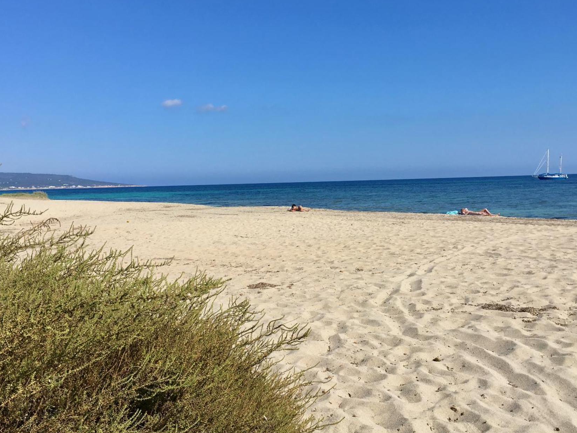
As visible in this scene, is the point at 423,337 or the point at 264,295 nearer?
the point at 423,337

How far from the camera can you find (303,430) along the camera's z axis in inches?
93.1

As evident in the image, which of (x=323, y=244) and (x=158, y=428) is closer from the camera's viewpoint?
(x=158, y=428)

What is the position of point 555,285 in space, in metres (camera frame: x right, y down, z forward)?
(3.63, 0.94, 6.28)

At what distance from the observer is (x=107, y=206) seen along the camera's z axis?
30.6 m

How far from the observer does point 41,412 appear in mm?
1650

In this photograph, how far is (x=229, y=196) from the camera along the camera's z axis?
183 ft

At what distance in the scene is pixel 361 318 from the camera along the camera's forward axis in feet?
17.2

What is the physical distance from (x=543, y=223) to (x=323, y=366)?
15.1 meters

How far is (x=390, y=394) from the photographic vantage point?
3498 millimetres

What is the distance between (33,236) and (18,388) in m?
1.51

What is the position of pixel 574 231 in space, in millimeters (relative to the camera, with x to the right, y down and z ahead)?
(7734, 416, 12484)

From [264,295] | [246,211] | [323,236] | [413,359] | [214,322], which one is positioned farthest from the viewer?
[246,211]

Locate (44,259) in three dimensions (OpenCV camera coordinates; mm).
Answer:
(-1105, 195, 2187)

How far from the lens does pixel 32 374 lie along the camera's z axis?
1.54 meters

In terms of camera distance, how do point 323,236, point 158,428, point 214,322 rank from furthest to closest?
point 323,236
point 214,322
point 158,428

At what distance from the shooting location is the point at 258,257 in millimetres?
9355

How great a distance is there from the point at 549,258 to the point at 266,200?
38.2 metres

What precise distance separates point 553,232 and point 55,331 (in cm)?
1331

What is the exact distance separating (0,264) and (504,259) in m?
8.19

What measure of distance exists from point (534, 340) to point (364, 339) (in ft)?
5.22

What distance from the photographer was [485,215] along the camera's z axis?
19675 millimetres

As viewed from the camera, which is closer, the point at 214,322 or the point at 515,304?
the point at 214,322
